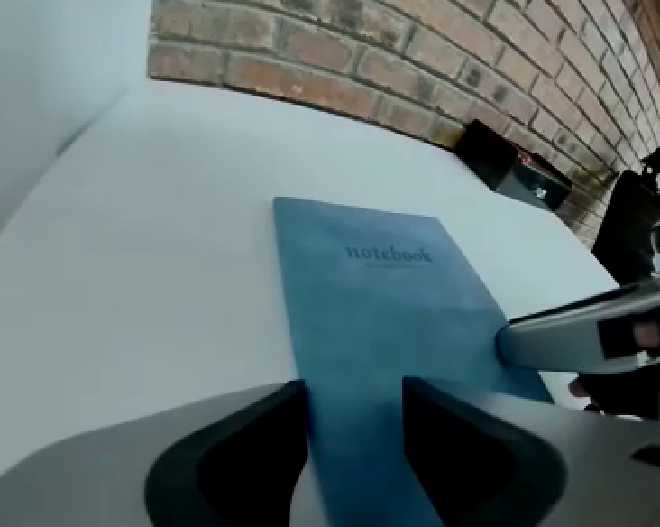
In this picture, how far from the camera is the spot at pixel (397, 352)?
14.0 cm.
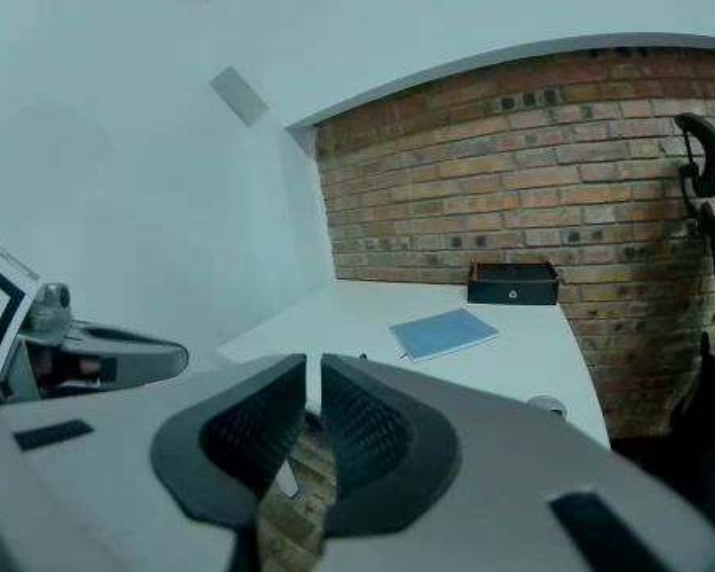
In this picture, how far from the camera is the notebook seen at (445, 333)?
57.9 cm.
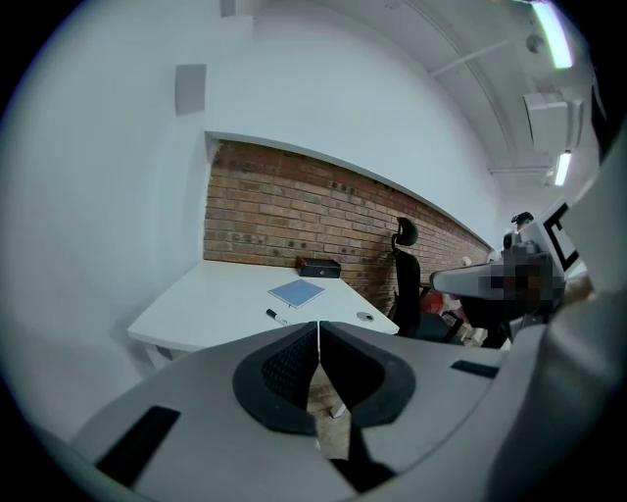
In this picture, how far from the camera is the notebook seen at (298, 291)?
61.5 cm.
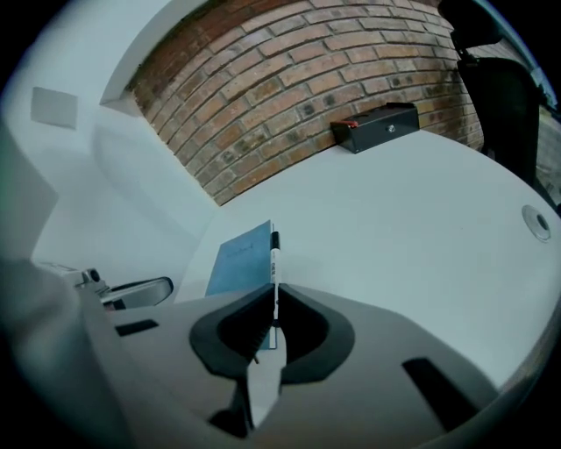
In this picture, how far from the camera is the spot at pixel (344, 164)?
30.0 cm.
